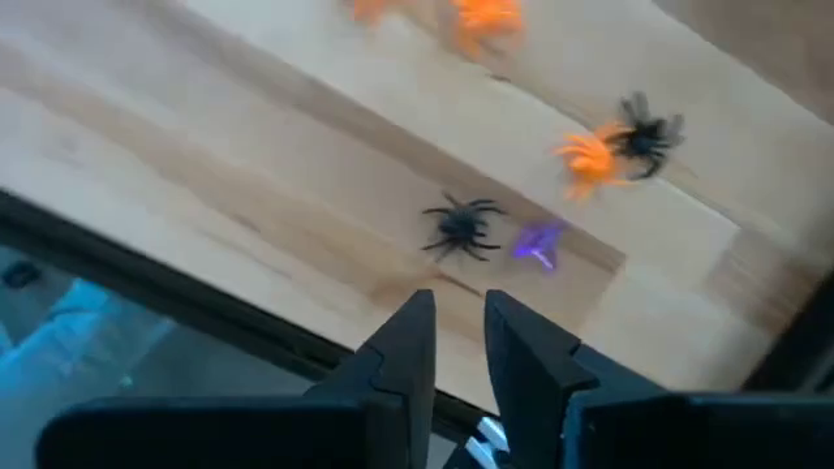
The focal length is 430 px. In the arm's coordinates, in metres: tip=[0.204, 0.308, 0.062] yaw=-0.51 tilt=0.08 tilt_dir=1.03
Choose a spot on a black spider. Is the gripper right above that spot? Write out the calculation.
Black spider: at (459, 227)
Spot straight below the gripper: (448, 230)
Error right in the picture: about 0.004 m
Error up in the picture: about 0.001 m
Picture right, in the arm's axes = (cos(yaw), sin(yaw)) = (cos(-0.51), sin(-0.51)) = (0.873, -0.488)
Picture up, in the arm's axes = (-sin(yaw), cos(yaw)) = (0.488, 0.873)
Move = error right * picture right + error up * picture up = 0.004 * (0.873, -0.488) + 0.001 * (0.488, 0.873) = (0.004, -0.001) m
Target = tip + move = (0.204, 0.308) + (0.004, -0.001) = (0.208, 0.307) m
Distance to move = sqrt(0.004^2 + (-0.001)^2) = 0.004 m
Lined up (within 0.02 m)? 0.004 < 0.02, so yes
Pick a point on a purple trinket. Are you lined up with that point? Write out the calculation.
Purple trinket: at (537, 244)
Spot straight below the gripper: (448, 230)
Error right in the picture: about 0.039 m
Error up in the picture: about -0.006 m
Picture right, in the arm's axes = (cos(yaw), sin(yaw)) = (cos(-0.51), sin(-0.51)) = (0.873, -0.488)
Picture up, in the arm's axes = (-sin(yaw), cos(yaw)) = (0.488, 0.873)
Move = error right * picture right + error up * picture up = 0.039 * (0.873, -0.488) + (-0.006) * (0.488, 0.873) = (0.031, -0.024) m
Target = tip + move = (0.204, 0.308) + (0.031, -0.024) = (0.235, 0.284) m
Distance to move = sqrt(0.031^2 + (-0.024)^2) = 0.039 m
Lined up (within 0.02 m)? 0.039 >= 0.02, so no
